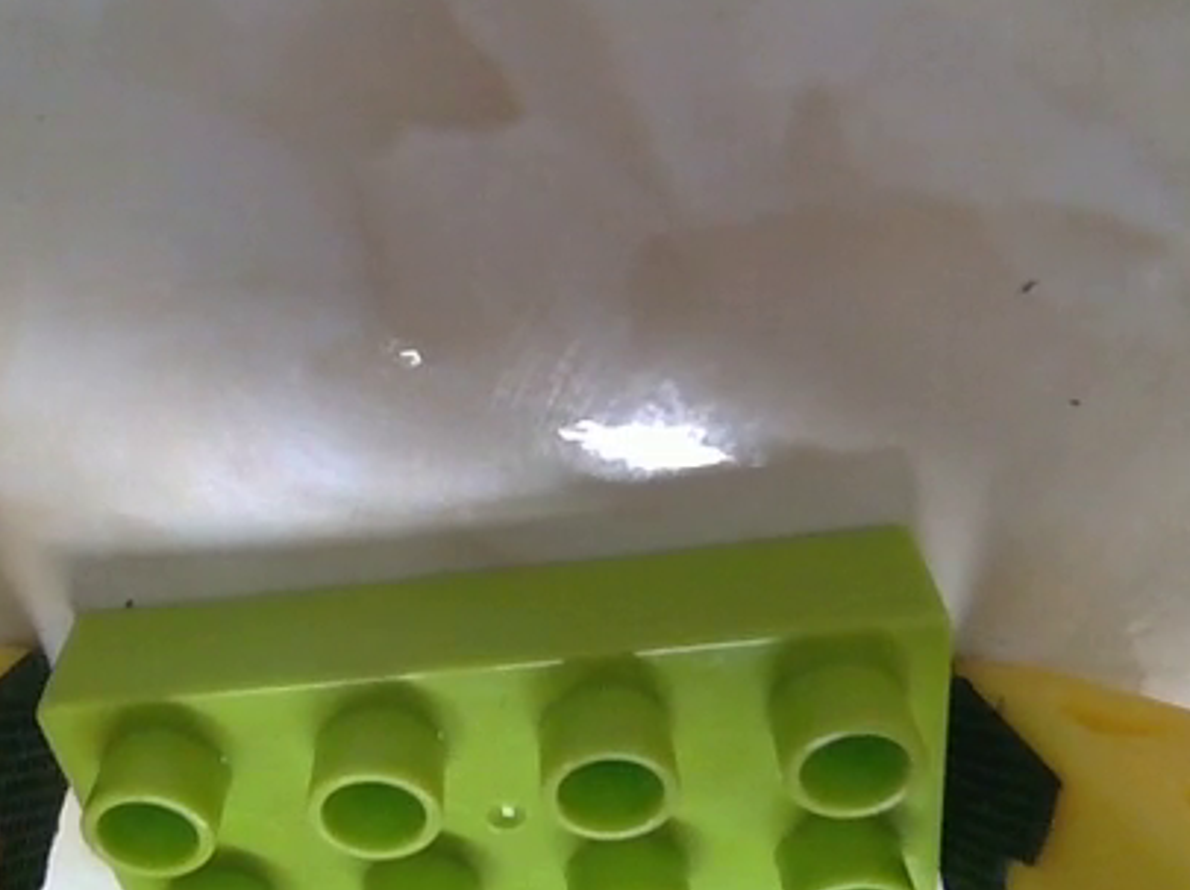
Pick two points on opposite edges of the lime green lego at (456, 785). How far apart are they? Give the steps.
Actual size ≈ 6.1 cm
Endpoints: (86, 826), (945, 732)
Size in pixels = sqrt((945 - 86)^2 + (826 - 732)^2) = 864 px
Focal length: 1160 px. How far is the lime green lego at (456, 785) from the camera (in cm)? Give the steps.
Distance from the camera = focal length * actual size / size in pixels = 1160 * 6.1 / 864 = 8.2 cm
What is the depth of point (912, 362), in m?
0.076
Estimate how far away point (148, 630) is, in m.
0.086
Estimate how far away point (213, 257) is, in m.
0.073
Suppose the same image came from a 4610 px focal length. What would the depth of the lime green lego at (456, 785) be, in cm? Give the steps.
Distance from the camera = focal length * actual size / size in pixels = 4610 * 6.1 / 864 = 32.5 cm
